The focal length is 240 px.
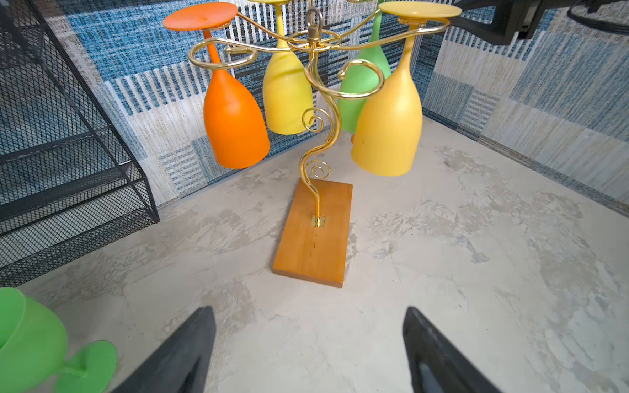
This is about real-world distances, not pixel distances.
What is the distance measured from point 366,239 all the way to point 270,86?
307 mm

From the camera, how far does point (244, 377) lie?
0.332 metres

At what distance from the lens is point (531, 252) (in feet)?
1.490

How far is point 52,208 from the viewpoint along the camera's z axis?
0.396 metres

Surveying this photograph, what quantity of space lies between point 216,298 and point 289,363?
0.150 m

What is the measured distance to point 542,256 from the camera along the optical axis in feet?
1.478

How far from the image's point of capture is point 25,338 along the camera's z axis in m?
0.222

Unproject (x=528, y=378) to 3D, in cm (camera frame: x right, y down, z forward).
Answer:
(28.1, 22.2, 33.8)

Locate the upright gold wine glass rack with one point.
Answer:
(314,243)

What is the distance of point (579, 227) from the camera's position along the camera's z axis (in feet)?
1.614

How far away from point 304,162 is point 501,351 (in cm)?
37.6

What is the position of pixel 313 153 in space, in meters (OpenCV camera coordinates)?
(-0.003, -0.060, 0.348)

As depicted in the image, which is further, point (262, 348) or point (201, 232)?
point (201, 232)

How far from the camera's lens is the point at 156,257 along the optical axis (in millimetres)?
442

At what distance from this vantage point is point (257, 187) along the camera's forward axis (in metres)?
0.555

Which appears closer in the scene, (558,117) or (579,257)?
(579,257)

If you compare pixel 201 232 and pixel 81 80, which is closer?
pixel 81 80

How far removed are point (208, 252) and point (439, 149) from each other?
1.994ft
